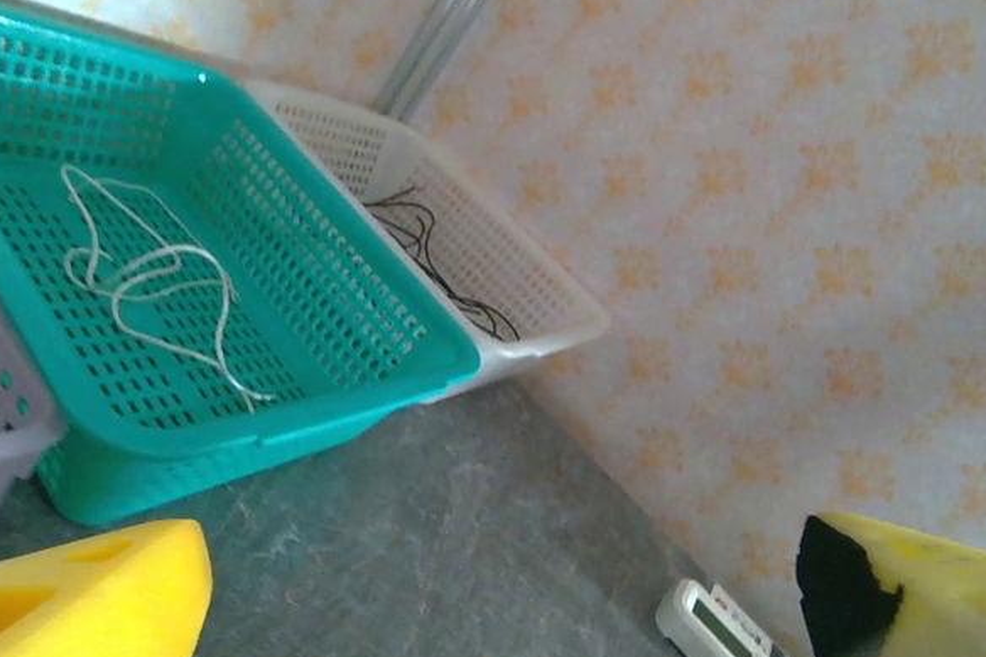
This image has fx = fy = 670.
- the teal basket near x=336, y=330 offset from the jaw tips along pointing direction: 35.4 cm.
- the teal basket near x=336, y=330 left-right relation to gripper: Left.
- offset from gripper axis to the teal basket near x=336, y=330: Left by 11.8 cm, down by 15.3 cm.
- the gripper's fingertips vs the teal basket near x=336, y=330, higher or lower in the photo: Lower.
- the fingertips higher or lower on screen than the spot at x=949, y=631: Higher.
